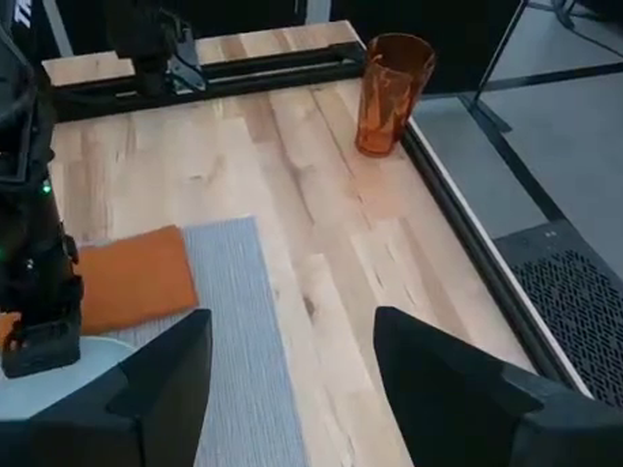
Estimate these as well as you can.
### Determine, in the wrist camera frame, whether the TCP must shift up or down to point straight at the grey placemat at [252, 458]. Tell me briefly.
It has to go down to point at the grey placemat at [252, 458].

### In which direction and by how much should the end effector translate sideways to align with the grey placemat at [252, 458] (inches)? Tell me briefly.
From here, 0.4 inches left.

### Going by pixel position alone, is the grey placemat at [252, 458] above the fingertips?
No.

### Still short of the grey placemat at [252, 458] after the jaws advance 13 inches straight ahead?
No.

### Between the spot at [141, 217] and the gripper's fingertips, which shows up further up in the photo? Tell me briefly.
The spot at [141, 217] is further up in the photo.

